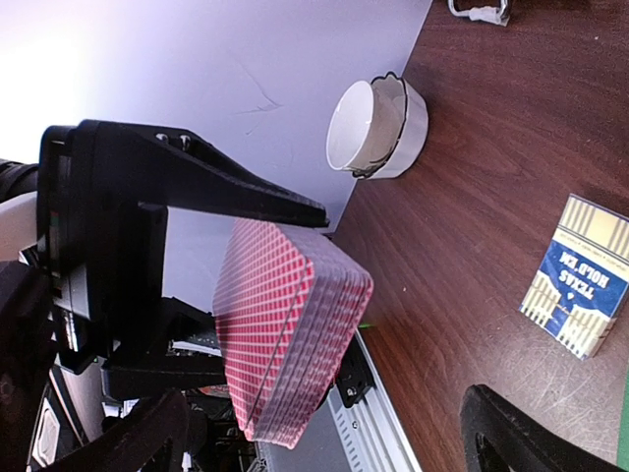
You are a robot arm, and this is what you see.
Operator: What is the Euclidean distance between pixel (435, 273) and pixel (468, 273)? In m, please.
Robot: 0.044 m.
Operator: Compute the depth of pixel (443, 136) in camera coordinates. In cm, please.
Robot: 34.0 cm.
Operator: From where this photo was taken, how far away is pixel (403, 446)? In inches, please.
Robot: 11.9 in.
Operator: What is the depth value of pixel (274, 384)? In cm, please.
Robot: 8.3 cm.
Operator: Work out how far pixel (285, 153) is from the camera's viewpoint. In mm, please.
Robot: 521 mm.
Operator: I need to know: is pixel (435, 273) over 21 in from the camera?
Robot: No.
